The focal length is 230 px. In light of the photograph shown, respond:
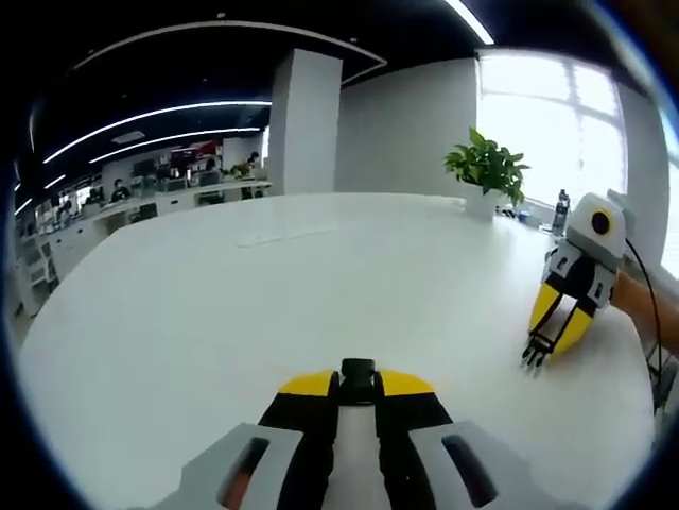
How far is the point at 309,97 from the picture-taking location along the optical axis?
2107 millimetres

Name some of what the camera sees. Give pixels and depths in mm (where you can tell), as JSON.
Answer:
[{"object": "potted plant", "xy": [490, 162], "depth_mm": 683}, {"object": "white table", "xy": [265, 308], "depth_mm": 188}, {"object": "bottle", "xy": [559, 209]}, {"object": "buckle", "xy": [359, 374], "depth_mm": 120}]

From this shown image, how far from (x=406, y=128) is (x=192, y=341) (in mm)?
3046

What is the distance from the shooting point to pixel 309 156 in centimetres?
247.7

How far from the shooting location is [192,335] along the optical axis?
0.143m

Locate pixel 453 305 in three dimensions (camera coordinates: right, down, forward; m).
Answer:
(0.105, 0.038, 0.208)

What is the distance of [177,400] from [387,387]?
12.5cm

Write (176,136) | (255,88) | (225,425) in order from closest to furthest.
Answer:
1. (225,425)
2. (255,88)
3. (176,136)

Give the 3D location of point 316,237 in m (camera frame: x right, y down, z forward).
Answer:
(-0.056, -0.052, 0.382)

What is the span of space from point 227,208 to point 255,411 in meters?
0.689

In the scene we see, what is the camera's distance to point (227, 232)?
1.312 ft

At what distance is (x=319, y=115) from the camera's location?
229.2 cm

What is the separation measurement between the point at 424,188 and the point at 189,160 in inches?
180.55

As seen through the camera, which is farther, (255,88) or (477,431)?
(255,88)

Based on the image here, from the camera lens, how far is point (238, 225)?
1.444 ft

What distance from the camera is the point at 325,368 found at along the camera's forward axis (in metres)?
0.135

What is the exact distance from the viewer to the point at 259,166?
4.290m

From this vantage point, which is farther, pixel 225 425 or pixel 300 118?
pixel 300 118
